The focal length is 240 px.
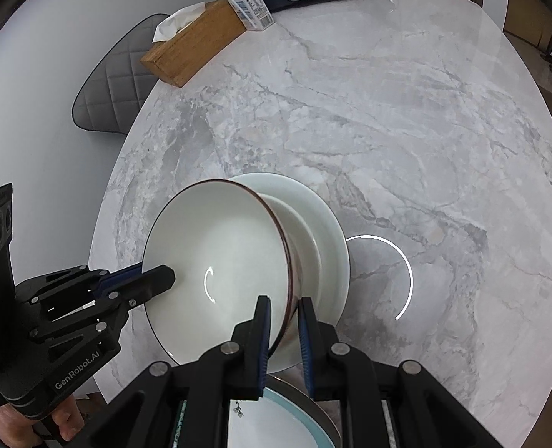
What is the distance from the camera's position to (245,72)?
0.298m

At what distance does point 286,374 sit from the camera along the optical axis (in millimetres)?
175

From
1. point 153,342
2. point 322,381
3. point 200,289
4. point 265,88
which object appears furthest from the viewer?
point 265,88

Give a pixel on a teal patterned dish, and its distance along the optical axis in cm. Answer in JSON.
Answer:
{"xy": [281, 439], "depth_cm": 15.5}

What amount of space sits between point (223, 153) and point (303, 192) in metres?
0.148

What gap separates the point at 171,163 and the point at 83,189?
64.4 centimetres

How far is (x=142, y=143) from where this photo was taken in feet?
1.152

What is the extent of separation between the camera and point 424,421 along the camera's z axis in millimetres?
36

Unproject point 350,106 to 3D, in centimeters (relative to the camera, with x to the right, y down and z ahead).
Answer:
(7.8, -12.7, 22.0)

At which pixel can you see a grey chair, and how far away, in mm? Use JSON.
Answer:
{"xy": [116, 81], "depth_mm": 507}

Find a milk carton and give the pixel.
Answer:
(251, 10)

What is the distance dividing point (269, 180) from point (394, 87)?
0.187m

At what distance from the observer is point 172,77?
1.090 ft

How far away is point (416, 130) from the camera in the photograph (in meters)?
0.188

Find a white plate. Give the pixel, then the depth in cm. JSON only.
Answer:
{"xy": [320, 216], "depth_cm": 14.6}

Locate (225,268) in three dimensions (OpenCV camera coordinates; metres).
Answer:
(-0.037, 0.031, 0.163)

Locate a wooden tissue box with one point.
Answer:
[193,42]

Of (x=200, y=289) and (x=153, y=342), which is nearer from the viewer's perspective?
(x=200, y=289)

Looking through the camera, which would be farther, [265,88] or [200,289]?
[265,88]

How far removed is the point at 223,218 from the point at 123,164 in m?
0.338

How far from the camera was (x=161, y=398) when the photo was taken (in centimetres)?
4.8

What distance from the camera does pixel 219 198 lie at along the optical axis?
0.151 metres
